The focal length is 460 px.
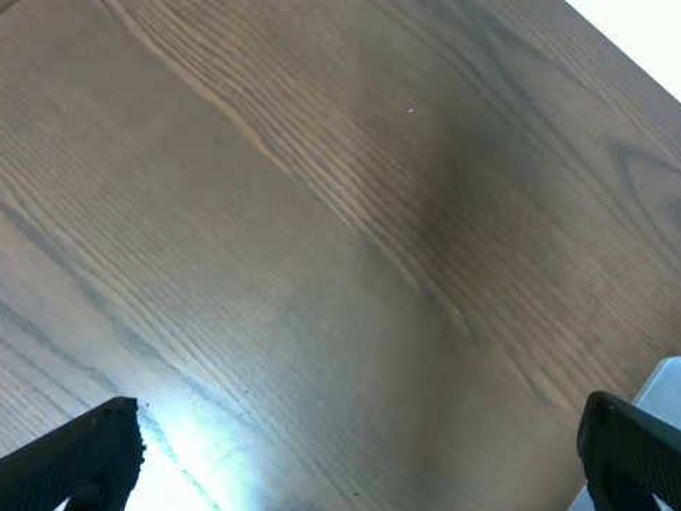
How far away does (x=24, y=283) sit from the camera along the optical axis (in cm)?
38.6

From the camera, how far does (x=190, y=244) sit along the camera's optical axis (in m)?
0.406

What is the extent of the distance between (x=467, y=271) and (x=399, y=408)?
140 millimetres

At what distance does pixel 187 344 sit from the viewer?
0.393 m

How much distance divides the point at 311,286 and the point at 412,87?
0.727ft

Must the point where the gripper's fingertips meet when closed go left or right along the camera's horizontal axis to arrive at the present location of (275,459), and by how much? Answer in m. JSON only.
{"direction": "left", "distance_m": 0.055}

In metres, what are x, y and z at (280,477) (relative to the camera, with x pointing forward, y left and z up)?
(0.384, 0.050, -0.186)

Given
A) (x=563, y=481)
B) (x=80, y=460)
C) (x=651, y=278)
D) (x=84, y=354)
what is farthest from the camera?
(x=651, y=278)

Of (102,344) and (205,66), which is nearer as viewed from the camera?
(102,344)

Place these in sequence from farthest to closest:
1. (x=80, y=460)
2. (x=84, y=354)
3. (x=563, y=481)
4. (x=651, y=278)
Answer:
(x=651, y=278)
(x=563, y=481)
(x=84, y=354)
(x=80, y=460)

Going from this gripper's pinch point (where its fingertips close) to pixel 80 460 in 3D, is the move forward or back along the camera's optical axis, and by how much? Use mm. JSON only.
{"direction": "back", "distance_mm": 18}

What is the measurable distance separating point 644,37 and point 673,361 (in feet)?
1.099

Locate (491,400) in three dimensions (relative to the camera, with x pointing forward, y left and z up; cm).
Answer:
(41.4, -13.7, -13.2)

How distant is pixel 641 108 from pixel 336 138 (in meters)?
0.334

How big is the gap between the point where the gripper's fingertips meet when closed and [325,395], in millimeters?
316

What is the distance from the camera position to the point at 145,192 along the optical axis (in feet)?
1.342

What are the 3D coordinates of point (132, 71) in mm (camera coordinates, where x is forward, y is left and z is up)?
(426, 192, 169)

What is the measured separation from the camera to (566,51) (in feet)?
1.591

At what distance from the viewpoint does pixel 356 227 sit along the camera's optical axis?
0.426 metres

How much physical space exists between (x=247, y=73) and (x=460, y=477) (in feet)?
1.371

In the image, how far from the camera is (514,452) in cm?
40.9

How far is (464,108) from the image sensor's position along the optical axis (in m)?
0.459

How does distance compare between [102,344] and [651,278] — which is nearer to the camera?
[102,344]

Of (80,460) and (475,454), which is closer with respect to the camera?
(80,460)

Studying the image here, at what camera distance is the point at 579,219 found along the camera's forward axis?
1.489 feet

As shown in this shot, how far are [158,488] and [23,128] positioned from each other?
0.329m

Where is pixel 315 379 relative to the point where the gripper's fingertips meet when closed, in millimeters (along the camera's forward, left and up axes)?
(304, 23, -74)
